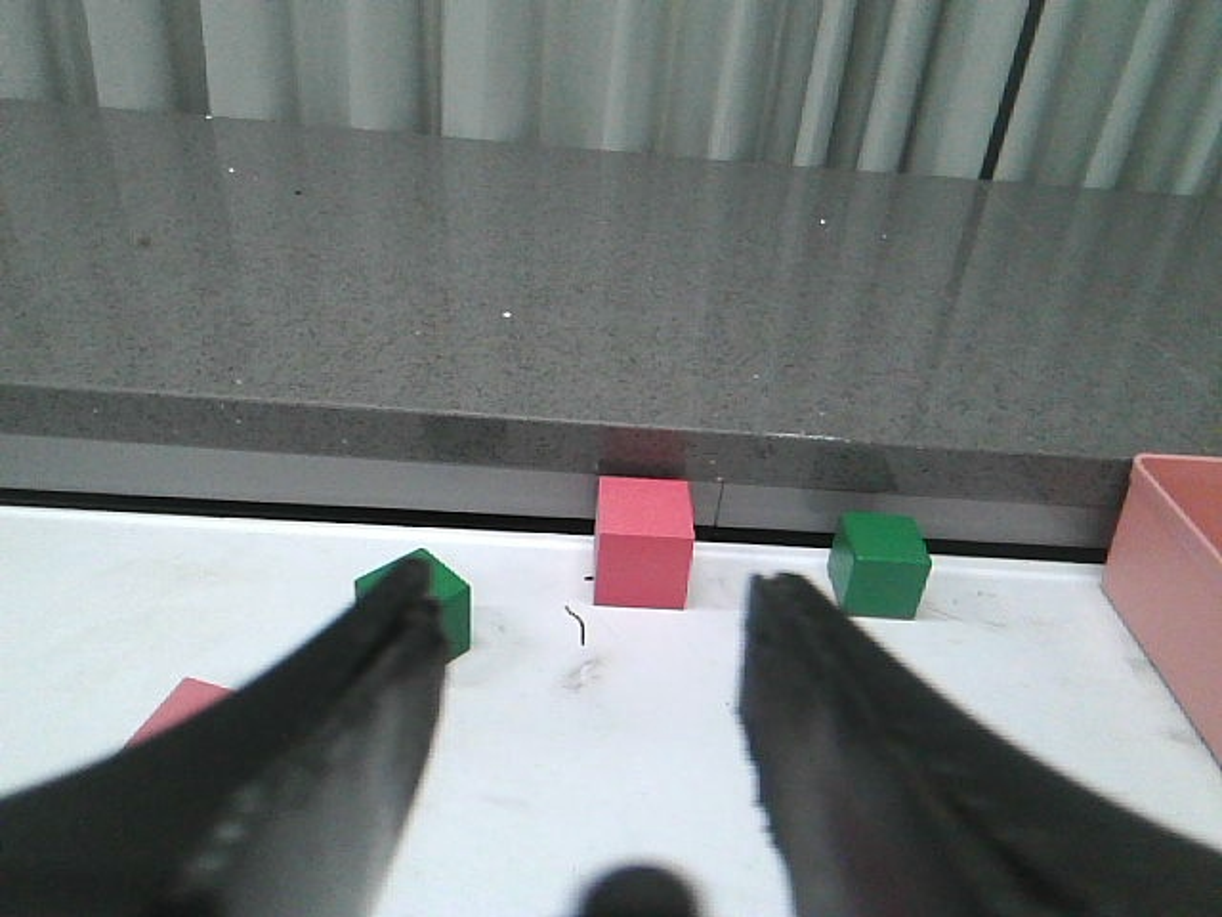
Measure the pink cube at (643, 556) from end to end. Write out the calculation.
True size ~ 8.1 cm
Edges: (641, 607), (647, 481)
Size in the image = sqrt((647 - 641)**2 + (607 - 481)**2) = 126 px
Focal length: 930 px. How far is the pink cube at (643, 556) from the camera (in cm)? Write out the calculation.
Distance from the camera = focal length * true size / size in the image = 930 * 8.1 / 126 = 59.8 cm
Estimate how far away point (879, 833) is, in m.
0.08
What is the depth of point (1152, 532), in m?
0.59
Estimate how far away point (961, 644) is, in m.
0.60
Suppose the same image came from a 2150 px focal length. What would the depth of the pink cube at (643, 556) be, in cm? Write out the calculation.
Distance from the camera = focal length * true size / size in the image = 2150 * 8.1 / 126 = 138.2 cm
